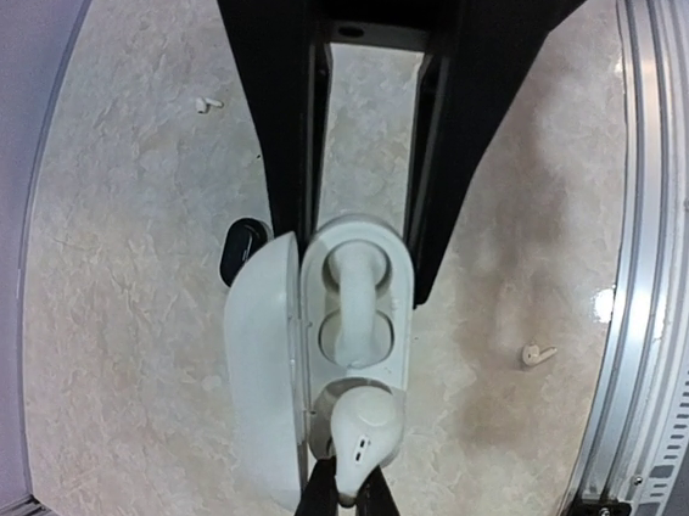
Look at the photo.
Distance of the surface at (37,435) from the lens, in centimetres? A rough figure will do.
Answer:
46
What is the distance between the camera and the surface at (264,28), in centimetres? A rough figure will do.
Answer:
7
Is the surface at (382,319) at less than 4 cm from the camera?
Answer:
No
